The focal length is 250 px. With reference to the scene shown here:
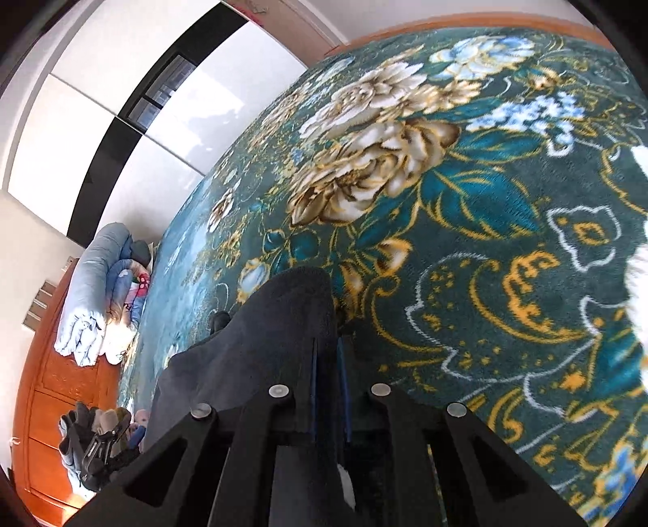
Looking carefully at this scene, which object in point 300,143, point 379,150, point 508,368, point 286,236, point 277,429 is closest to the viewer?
point 277,429

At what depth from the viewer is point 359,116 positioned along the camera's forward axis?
0.327 meters

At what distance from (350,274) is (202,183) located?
1.325 meters

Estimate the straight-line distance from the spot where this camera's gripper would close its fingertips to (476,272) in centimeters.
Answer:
9.9

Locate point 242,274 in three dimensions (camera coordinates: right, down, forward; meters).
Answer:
(-0.115, -0.006, 0.343)

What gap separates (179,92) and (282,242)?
164.2cm

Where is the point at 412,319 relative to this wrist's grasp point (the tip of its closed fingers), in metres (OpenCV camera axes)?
(0.055, -0.011, 0.018)

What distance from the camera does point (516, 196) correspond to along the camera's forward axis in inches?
4.93

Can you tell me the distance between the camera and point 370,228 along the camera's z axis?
210 mm

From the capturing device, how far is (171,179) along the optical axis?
141.3 cm

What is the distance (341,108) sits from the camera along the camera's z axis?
396mm

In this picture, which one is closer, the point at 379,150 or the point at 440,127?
the point at 440,127

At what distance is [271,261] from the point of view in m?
0.302

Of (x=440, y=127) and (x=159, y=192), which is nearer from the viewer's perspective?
(x=440, y=127)

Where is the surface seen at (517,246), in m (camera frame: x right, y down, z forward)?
(0.117, -0.019, 0.115)

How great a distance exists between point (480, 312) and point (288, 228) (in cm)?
24.3

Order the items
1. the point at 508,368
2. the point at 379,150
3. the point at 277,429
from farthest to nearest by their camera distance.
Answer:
the point at 379,150 → the point at 508,368 → the point at 277,429

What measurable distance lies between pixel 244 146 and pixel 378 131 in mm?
791

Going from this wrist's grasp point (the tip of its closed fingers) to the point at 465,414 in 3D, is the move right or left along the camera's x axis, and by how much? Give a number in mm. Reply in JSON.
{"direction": "right", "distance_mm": 43}

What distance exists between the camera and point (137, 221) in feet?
4.803

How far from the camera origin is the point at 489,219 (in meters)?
0.135

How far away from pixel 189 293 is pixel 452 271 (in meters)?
0.534

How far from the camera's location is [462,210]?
15.2 cm

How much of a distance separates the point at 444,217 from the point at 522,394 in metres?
0.128

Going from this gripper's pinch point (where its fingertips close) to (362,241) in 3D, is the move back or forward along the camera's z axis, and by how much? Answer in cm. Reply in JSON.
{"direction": "forward", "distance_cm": 8.1}

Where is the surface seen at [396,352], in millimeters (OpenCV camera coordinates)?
(45, 46, 144)

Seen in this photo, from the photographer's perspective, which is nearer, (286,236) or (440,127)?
(440,127)
